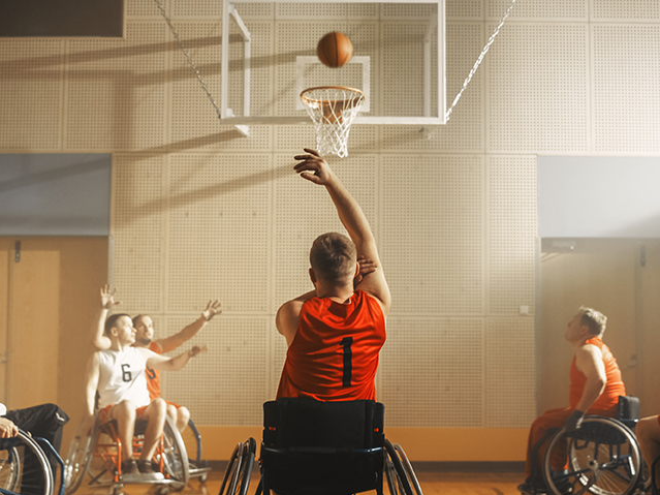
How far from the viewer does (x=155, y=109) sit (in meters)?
5.88

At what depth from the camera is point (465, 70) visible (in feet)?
19.2

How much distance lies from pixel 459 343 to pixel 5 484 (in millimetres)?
3320

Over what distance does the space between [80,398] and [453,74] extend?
4035 millimetres

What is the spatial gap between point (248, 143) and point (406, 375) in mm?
2249

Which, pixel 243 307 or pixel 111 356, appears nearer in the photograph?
pixel 111 356

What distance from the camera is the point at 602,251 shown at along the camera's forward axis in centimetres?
587

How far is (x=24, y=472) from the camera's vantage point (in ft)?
10.9

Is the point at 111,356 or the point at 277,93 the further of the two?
the point at 277,93

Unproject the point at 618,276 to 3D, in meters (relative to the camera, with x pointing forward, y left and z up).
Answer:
(5.84, -2.39, -0.24)

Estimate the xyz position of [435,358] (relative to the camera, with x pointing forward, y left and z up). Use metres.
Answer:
(5.59, -0.84, -0.88)

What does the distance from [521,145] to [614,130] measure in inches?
29.9

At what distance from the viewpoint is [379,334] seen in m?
2.42

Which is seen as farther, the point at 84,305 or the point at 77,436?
the point at 84,305

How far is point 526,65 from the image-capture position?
231 inches

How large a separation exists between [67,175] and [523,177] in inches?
144

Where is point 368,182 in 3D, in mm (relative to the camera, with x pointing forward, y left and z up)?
(5755, -308, 518)

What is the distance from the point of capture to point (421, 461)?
5.48 m

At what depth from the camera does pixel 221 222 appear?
5.74 m

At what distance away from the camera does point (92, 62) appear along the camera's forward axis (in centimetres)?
593

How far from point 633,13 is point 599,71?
1.84ft
